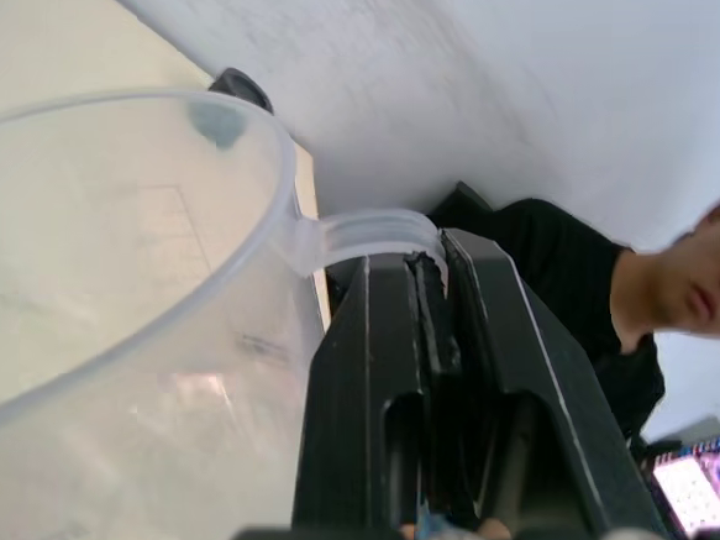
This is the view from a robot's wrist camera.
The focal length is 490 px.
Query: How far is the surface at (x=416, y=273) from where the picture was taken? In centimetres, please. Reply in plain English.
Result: Seen from the camera, the surface at (x=416, y=273) lies at a depth of 8 cm.
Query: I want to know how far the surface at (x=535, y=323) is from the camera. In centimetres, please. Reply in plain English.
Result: Looking through the camera, the surface at (x=535, y=323) is about 7 cm away.
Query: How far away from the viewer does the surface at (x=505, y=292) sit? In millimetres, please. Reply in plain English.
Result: The surface at (x=505, y=292) is at a depth of 69 mm.
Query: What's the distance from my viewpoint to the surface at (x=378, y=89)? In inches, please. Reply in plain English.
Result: The surface at (x=378, y=89) appears at a camera distance of 28 in.
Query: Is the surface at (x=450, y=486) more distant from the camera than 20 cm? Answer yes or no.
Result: No.
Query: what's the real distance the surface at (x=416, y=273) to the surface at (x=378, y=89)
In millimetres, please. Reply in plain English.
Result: From the surface at (x=416, y=273) to the surface at (x=378, y=89) it is 692 mm.
